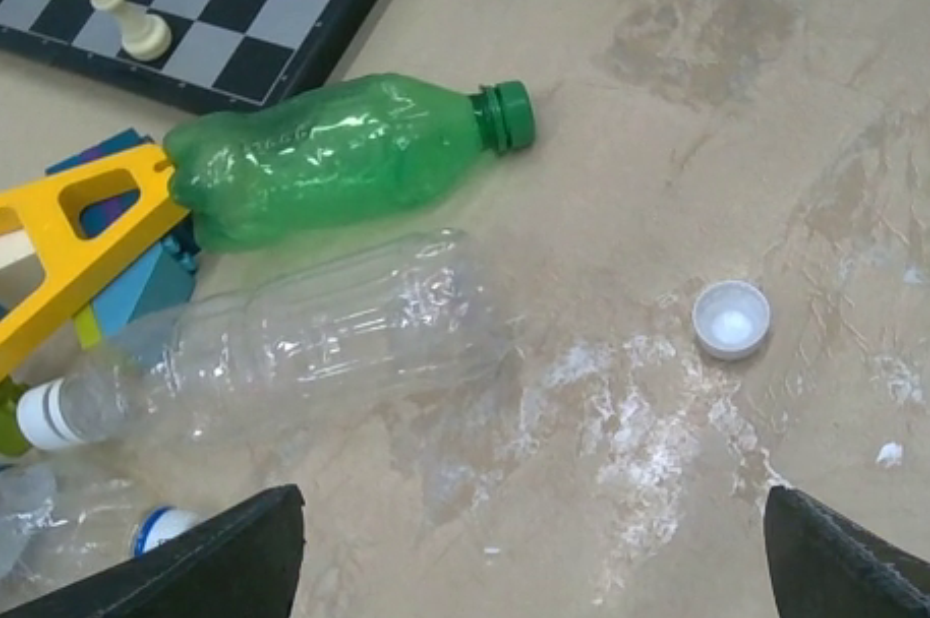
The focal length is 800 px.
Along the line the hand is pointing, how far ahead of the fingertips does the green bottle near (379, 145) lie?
~0.222 m
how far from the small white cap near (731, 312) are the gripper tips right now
~0.200 m
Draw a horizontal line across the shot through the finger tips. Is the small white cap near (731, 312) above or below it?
above
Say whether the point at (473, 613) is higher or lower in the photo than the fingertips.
lower
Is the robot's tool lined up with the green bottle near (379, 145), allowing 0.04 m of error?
no
